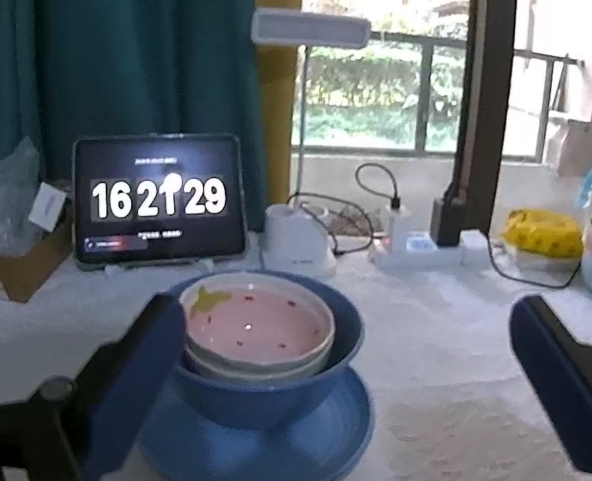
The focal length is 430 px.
Which is the closer of the two, the white bowl at (247, 365) or the spot at pixel (404, 365)?
white bowl at (247, 365)
Next, the distance between the white bowl at (247, 365) and the spot at pixel (404, 365). Answer in millimeters. A rough figure will do. Just the number.
213
Say the depth of the spot at pixel (413, 54). Answer in millimeters. A rough figure will do. Just the number.
1961
How much more distant from the viewpoint is the spot at pixel (60, 141) than the spot at pixel (289, 6) (millimeters)? A rough figure will do. Just the number.
93
Find the distance between the spot at pixel (9, 323) and the camera. Answer in millimeters. A rough figure will do. Just the number.
429
How far is the spot at pixel (534, 275) from me, looking through this camera (millimeters)? A rough figure will do. Just the number.
581
